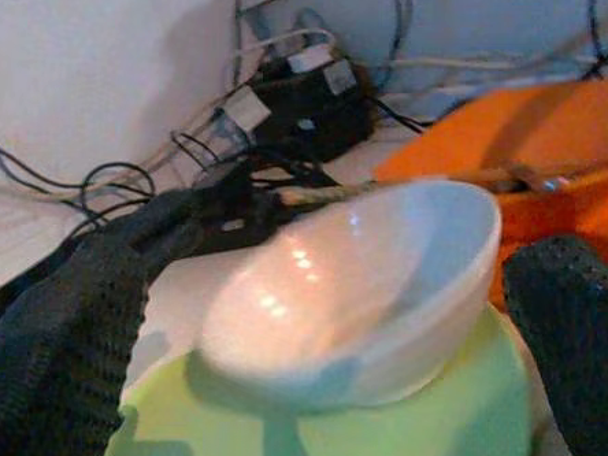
**Question:** From the camera, how far is the spot at pixel (x=399, y=67)? Give it in centimeters.
**Answer:** Roughly 64.7 cm

**Question:** depth from camera for the spot at pixel (x=89, y=410)
Give it in centimeters.
**Answer:** Roughly 7.3 cm

**Question:** Determine whether the spot at pixel (x=327, y=310) or the spot at pixel (x=401, y=406) is closer to the camera.
**Answer:** The spot at pixel (x=401, y=406)

**Question:** Camera distance of the spot at pixel (x=571, y=352)? Give it in centimeters.
**Answer:** Roughly 8.2 cm

**Question:** What is the direct line distance between the spot at pixel (x=327, y=310) and the spot at pixel (x=322, y=228)? Give it in centimeters.
**Answer:** Roughly 4.7 cm

